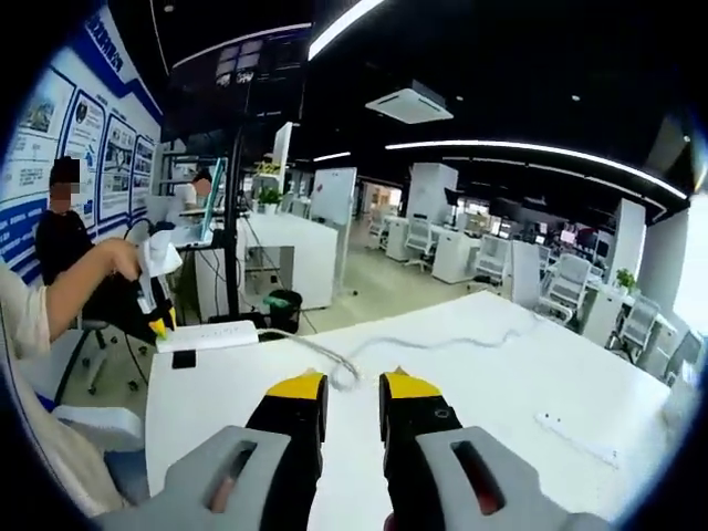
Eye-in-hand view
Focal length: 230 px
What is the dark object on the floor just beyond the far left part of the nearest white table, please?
A black trash bin

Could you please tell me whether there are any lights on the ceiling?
Yes, there are bright strip lights on the ceiling.

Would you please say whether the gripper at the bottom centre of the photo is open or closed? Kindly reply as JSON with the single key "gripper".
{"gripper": "open"}

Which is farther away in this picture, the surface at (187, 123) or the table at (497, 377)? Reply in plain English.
From the camera's viewpoint, the farther of the surface at (187, 123) and the table at (497, 377) is the surface at (187, 123).

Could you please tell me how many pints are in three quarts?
There are six pints in three quarts.

